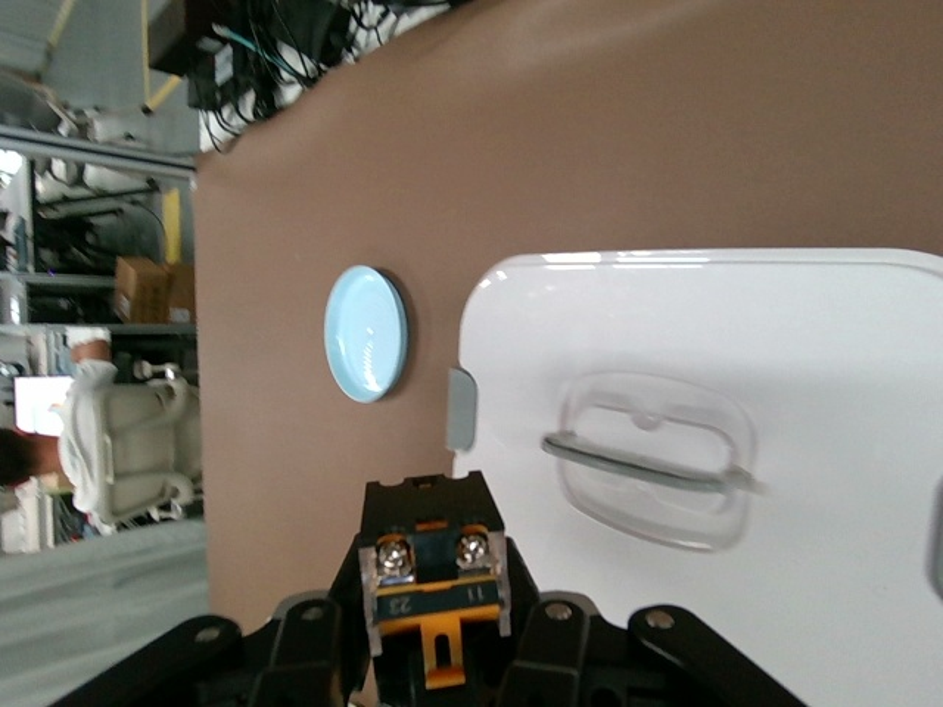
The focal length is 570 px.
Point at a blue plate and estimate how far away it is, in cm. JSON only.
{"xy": [364, 320], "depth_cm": 79.0}
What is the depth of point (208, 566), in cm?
127.1
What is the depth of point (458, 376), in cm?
44.4
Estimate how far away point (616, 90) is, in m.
0.51
